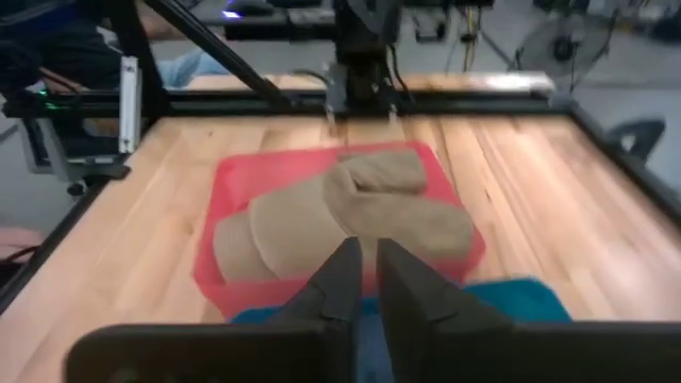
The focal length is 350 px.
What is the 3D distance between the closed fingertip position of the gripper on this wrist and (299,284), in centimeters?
18.1

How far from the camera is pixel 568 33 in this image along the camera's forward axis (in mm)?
2329

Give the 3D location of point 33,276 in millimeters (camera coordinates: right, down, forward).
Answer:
(-328, 88, 366)

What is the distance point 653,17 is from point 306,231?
441.0 centimetres

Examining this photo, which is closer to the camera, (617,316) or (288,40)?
(617,316)

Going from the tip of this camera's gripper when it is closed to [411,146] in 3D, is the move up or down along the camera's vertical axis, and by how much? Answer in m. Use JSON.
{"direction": "up", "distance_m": 0.080}

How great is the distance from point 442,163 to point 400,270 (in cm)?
45.2

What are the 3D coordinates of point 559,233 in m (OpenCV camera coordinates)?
(0.259, 0.046, 0.401)

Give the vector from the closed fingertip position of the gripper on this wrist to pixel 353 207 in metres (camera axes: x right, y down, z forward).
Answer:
(0.003, -0.006, 0.200)

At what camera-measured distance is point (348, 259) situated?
3.43 inches

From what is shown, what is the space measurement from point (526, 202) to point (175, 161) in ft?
1.64

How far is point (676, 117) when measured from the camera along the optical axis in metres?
2.23

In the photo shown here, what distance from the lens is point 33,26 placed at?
1.980 ft

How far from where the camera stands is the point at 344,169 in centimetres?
33.0

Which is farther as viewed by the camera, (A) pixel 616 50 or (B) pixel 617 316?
(A) pixel 616 50

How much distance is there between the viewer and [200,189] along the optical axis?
0.47 meters

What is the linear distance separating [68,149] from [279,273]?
1.49m

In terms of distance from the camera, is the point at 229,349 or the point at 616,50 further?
the point at 616,50

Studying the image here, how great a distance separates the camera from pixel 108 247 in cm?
39.4

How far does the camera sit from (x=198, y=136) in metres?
0.57

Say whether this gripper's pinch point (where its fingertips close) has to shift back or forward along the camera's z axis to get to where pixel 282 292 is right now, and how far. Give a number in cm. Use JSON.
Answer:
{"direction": "forward", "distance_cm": 16.6}

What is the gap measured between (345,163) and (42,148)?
1.53 m

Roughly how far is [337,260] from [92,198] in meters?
0.50

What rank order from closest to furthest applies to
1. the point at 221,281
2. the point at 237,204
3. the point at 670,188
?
the point at 221,281, the point at 237,204, the point at 670,188

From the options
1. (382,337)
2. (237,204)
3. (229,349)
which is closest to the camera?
(229,349)

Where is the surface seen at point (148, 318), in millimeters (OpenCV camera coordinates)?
(-182, 119, 327)

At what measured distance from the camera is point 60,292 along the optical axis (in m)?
0.35
